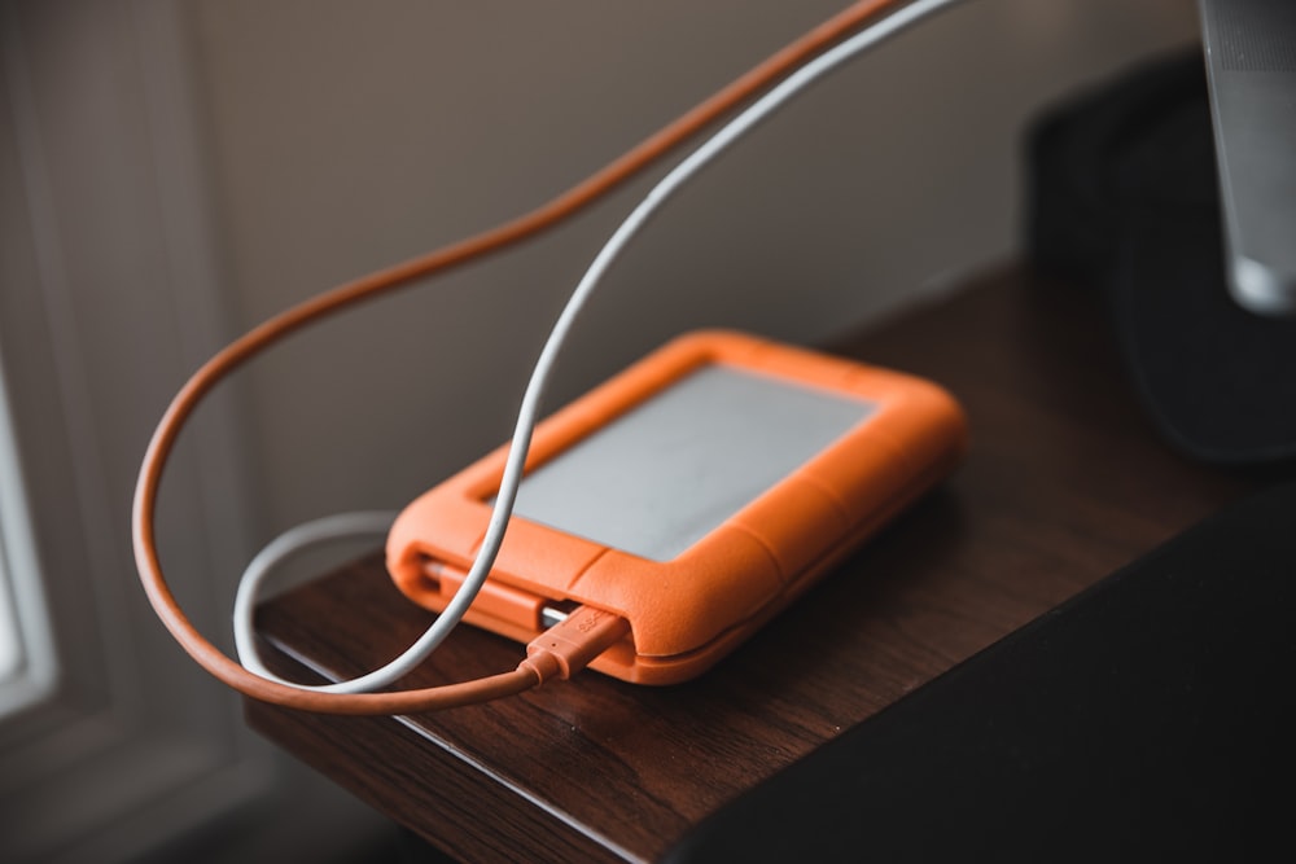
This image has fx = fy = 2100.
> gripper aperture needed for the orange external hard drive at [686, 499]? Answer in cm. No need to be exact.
Around 8 centimetres, I'd say.
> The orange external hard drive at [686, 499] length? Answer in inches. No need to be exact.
Estimated 6 inches.
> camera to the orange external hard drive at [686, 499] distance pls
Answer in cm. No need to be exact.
That's 55 centimetres.
